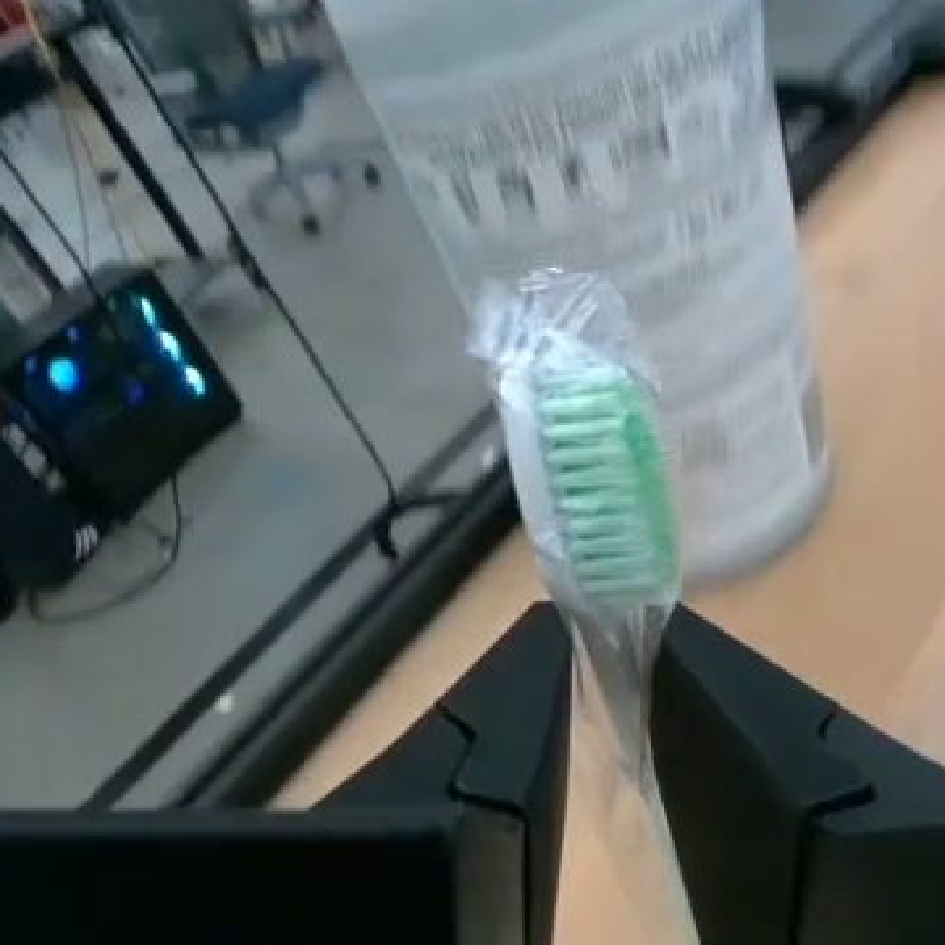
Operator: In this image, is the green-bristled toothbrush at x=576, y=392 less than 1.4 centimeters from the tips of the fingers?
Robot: no
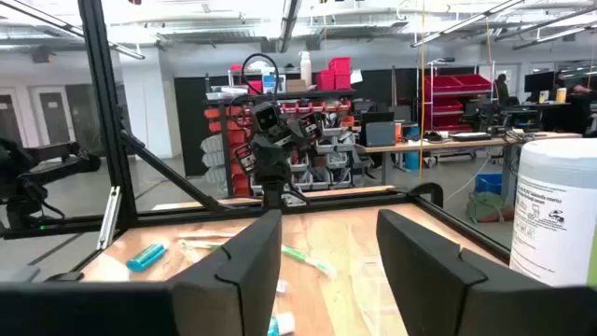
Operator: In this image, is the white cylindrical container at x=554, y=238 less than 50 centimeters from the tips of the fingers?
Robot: yes
